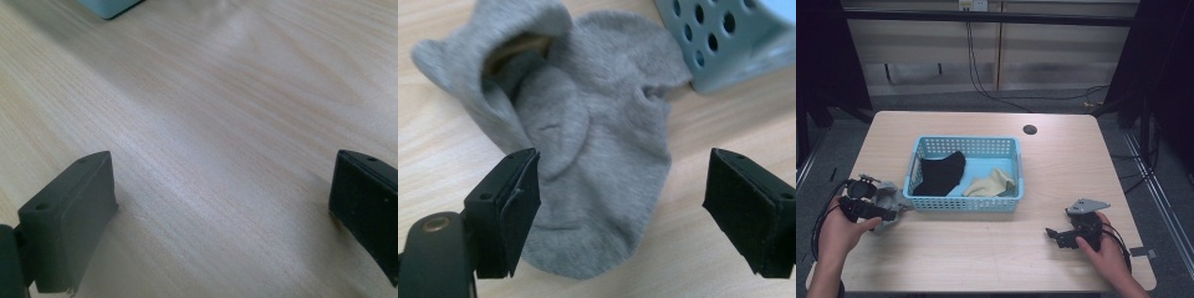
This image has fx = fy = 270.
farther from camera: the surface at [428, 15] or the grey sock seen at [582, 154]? The surface at [428, 15].
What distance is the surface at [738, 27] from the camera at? 10.3 centimetres.
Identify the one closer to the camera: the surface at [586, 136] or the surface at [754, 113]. The surface at [586, 136].
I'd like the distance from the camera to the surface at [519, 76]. 13.8 centimetres.
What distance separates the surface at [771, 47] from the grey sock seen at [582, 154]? 9.1 centimetres.
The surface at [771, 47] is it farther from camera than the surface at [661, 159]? No.
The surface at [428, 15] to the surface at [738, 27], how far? 16.4 centimetres.
